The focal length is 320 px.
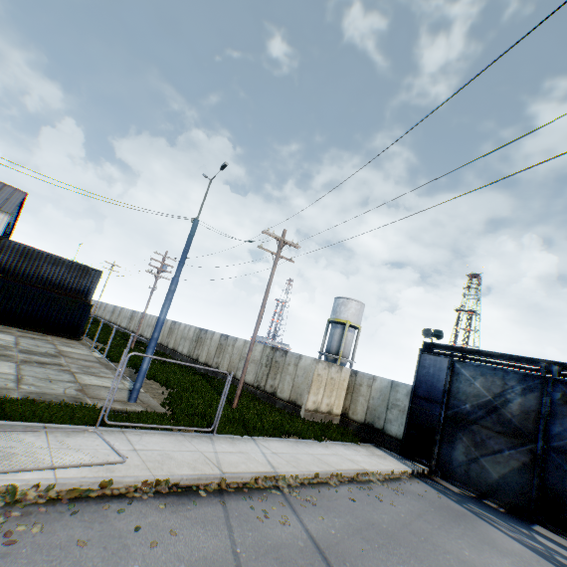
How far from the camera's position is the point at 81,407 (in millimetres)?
9822

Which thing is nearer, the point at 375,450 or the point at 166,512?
the point at 166,512

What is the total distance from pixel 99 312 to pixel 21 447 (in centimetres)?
6280

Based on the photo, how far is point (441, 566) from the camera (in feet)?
22.7

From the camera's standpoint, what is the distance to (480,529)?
32.1ft

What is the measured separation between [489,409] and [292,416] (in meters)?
9.55

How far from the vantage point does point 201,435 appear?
34.7 ft

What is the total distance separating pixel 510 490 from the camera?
12907 mm

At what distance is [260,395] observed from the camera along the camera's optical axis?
2067 cm

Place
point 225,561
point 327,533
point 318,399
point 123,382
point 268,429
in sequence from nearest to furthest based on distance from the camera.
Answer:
point 225,561, point 327,533, point 268,429, point 123,382, point 318,399

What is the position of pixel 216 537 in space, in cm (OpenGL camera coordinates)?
(-123, -467, -571)

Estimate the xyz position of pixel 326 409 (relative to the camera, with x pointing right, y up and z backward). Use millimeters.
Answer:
(2584, -7596, -18854)

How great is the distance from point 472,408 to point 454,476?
3216 millimetres

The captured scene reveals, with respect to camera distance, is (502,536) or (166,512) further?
(502,536)

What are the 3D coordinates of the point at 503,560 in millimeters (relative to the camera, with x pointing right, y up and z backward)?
(5705, -7206, -8097)

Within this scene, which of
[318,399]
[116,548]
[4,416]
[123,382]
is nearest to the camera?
[116,548]

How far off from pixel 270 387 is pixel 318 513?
41.7ft

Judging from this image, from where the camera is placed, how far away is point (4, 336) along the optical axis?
58.9 feet

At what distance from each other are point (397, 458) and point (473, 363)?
598cm

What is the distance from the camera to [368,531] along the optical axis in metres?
7.58

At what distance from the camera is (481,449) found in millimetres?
14049

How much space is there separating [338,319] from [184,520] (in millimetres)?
35929

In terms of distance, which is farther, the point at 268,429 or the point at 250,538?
the point at 268,429
